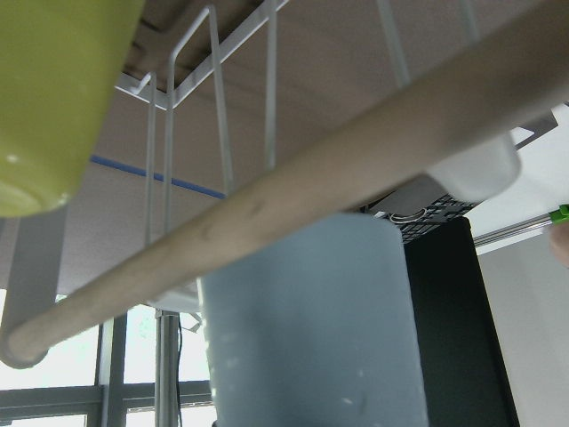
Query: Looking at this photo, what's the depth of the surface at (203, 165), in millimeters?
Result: 371
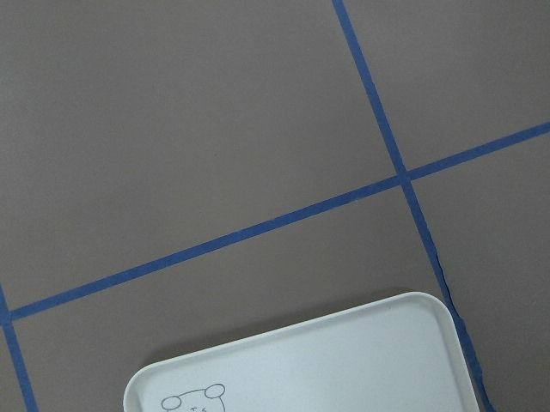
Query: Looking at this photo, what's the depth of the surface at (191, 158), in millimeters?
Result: 387
